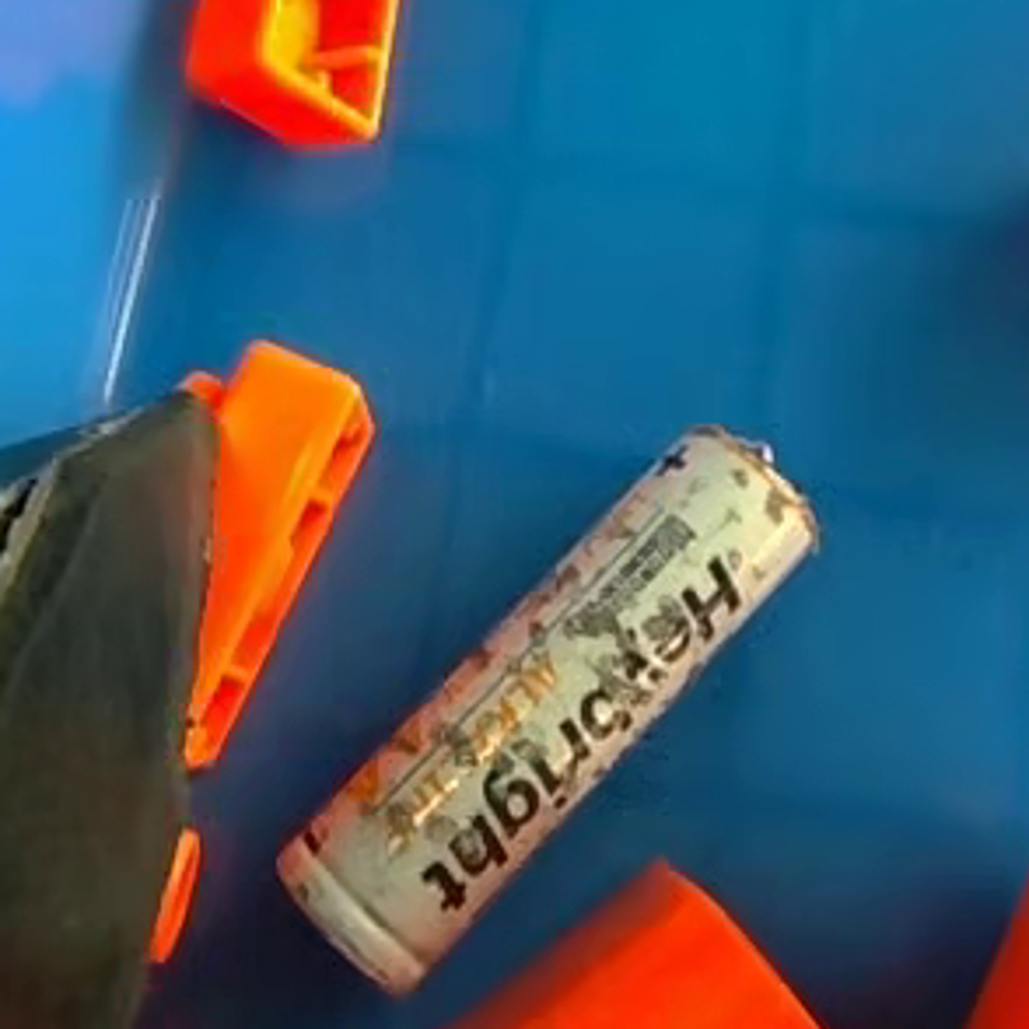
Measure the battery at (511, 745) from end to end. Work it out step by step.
Real size ≈ 4.7 cm
Opposite edges: (331, 936), (771, 471)
Size in the image = √((771 − 331)² + (936 − 471)²) = 640 px
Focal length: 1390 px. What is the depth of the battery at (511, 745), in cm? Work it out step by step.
Depth = focal length × real size ÷ size in the image = 1390 × 4.7 ÷ 640 = 10.2 cm
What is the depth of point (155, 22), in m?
0.119
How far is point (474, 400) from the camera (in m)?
0.119
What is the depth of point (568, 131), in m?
0.127
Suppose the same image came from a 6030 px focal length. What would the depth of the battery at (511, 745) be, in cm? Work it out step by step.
Depth = focal length × real size ÷ size in the image = 6030 × 4.7 ÷ 640 = 44.3 cm
